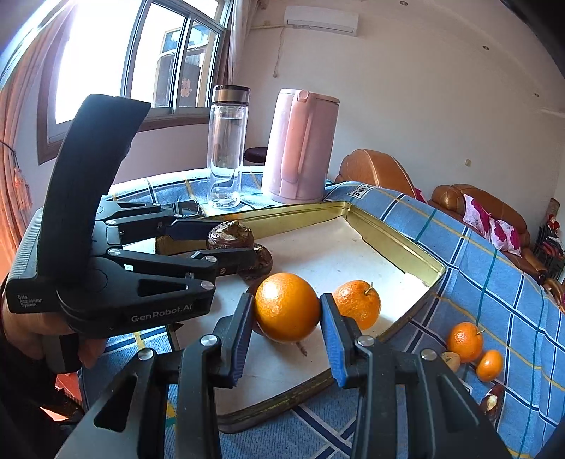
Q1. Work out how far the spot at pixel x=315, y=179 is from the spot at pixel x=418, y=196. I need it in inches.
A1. 68.0 inches.

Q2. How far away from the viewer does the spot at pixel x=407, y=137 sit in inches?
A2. 77.0 inches.

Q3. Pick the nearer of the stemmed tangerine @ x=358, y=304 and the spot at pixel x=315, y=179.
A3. The stemmed tangerine @ x=358, y=304.

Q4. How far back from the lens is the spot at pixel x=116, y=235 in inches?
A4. 4.1 inches.

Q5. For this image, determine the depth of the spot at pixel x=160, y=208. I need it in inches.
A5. 6.7 inches.

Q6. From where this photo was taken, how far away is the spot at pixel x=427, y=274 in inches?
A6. 9.2 inches.

